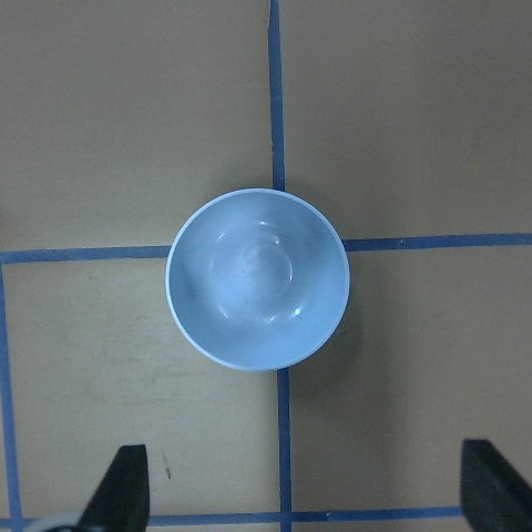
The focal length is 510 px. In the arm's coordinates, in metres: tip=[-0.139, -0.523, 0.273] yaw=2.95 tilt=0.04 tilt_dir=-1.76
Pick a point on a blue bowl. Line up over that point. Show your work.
Blue bowl: pixel (256, 279)
Where the gripper would land: (278, 314)
Error right in the picture ≈ -0.018 m
Error up in the picture ≈ 0.029 m
Picture right, in the arm's axes = (cos(yaw), sin(yaw)) = (cos(2.95), sin(2.95)) = (-0.982, 0.190)
Picture up, in the arm's axes = (-sin(yaw), cos(yaw)) = (-0.190, -0.982)
Move = error right × picture right + error up × picture up = -0.018 × (-0.982, 0.190) + 0.029 × (-0.190, -0.982) = (0.012, -0.032) m
Goal = tip + move = (-0.139, -0.523) + (0.012, -0.032) = (-0.127, -0.555) m
Length of the move = √(0.012² + (-0.032)²) = 0.034 m
Lined up before moving (within 0.02 m)? 0.034 ≥ 0.02, so no
